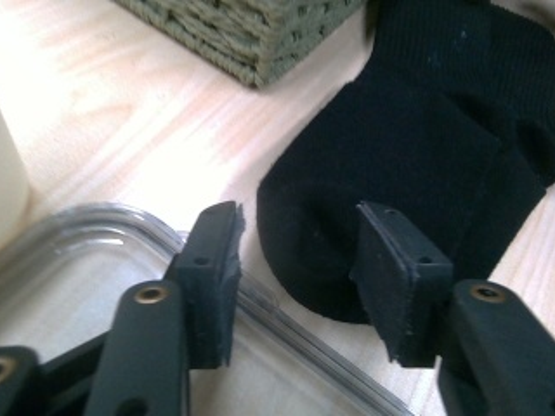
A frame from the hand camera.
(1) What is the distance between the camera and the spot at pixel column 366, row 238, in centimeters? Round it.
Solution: 9
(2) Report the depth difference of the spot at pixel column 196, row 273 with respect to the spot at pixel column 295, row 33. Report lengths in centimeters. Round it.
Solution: -10
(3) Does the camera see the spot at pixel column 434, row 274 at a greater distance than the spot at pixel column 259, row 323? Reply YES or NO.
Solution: NO
